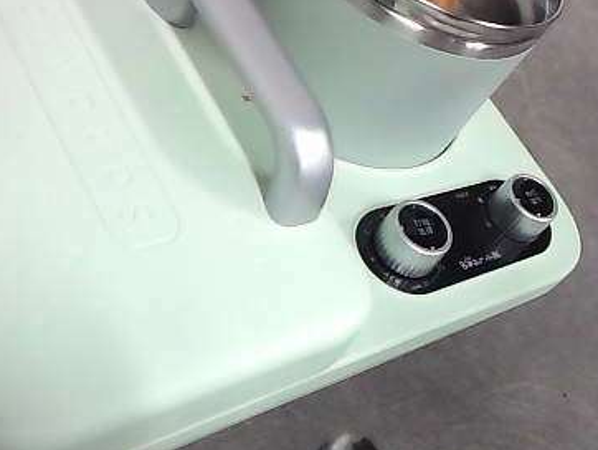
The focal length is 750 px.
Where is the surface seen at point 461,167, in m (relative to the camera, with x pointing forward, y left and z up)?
(0.421, -0.091, 0.032)

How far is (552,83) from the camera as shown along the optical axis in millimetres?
621

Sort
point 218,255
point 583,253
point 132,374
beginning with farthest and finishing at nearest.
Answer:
1. point 583,253
2. point 218,255
3. point 132,374

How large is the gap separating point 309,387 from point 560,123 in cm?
37.0

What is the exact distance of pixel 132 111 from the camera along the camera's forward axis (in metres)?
0.31

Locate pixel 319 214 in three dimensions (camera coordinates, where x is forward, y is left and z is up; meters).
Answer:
(0.310, -0.009, 0.004)

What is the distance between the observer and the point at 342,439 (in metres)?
0.34

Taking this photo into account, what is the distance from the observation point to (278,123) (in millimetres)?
282

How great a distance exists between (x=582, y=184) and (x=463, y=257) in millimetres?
225

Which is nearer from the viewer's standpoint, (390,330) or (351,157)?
(390,330)

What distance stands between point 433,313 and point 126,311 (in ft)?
0.51

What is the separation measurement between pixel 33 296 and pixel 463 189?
240 millimetres

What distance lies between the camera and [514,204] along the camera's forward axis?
0.39 metres

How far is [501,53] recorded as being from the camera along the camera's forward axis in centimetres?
34.7

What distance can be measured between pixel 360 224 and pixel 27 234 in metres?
0.16

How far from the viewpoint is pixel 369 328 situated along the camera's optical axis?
1.083 ft

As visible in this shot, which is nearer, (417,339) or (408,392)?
(417,339)

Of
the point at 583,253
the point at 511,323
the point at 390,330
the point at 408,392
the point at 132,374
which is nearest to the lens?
the point at 132,374

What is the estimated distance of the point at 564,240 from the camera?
0.42m

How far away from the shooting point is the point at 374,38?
334 millimetres

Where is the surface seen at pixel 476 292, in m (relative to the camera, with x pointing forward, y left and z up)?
(0.370, -0.089, -0.033)

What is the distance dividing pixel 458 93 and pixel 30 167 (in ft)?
0.65

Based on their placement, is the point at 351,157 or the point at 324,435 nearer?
the point at 324,435
